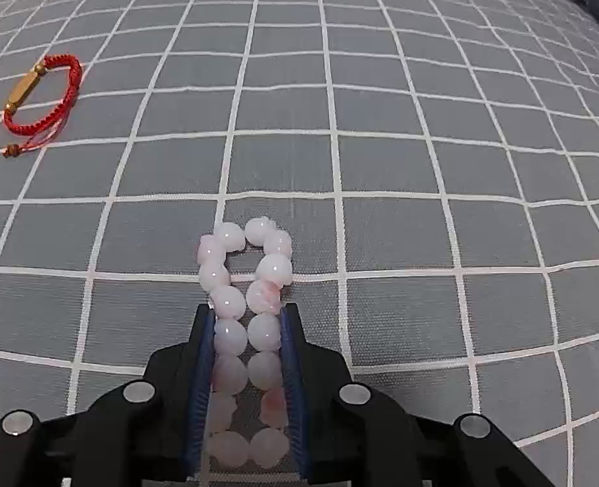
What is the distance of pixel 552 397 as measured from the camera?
0.441ft

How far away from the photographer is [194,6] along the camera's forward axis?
25.0 cm

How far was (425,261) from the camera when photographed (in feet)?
0.517

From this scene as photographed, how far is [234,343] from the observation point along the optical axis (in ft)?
0.377

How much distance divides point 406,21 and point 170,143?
201mm

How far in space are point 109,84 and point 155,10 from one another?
96mm

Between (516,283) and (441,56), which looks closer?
(516,283)

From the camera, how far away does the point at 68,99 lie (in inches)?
7.15

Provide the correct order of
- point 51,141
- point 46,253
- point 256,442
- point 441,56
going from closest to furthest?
1. point 256,442
2. point 46,253
3. point 51,141
4. point 441,56

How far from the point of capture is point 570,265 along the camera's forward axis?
16.2 cm

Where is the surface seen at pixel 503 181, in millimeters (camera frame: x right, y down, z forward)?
(105, -30, 183)

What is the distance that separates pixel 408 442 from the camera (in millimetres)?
64

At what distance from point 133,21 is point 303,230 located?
0.682ft

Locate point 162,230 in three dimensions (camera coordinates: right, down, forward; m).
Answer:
(-0.055, -0.005, 0.154)

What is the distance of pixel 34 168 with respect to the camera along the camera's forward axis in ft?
0.536

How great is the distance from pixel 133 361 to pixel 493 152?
197 millimetres

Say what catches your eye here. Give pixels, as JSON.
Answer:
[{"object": "pale pink bead bracelet", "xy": [245, 290]}]

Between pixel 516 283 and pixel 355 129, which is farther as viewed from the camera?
pixel 355 129
